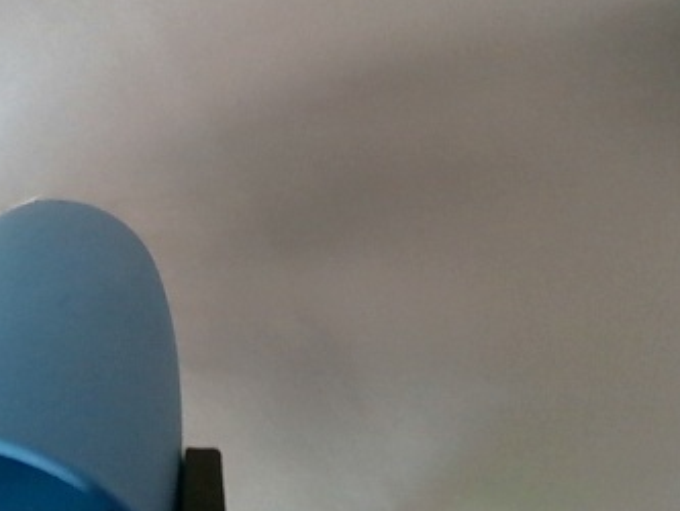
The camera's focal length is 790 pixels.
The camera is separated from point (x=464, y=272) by 57 cm.
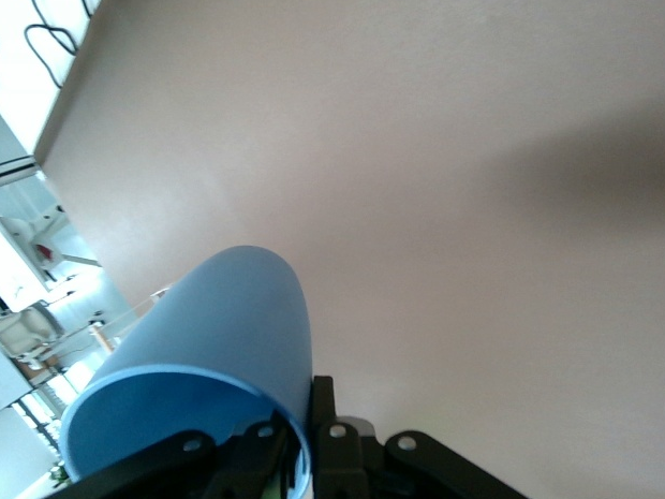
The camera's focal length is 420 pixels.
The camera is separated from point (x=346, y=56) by 41 cm.
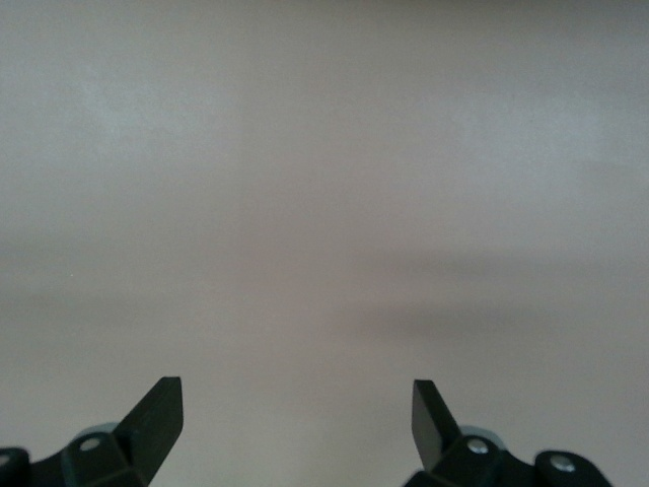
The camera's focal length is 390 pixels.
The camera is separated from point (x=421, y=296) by 56 cm.
